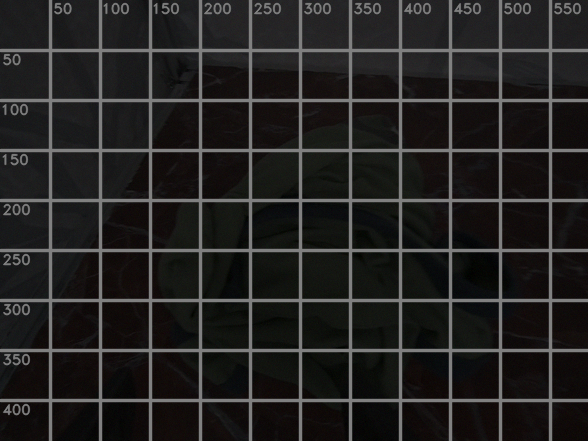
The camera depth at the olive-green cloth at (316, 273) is 21.1 cm.
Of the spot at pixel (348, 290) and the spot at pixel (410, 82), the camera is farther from the spot at pixel (410, 82).
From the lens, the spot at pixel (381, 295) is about 20.7 cm away.
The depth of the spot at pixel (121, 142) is 40.8 cm.
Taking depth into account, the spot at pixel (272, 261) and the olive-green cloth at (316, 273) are 3.1 cm apart.
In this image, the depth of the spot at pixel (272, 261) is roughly 21.6 cm.
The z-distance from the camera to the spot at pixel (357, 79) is 41.0 cm.
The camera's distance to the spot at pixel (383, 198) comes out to 22.0 cm.
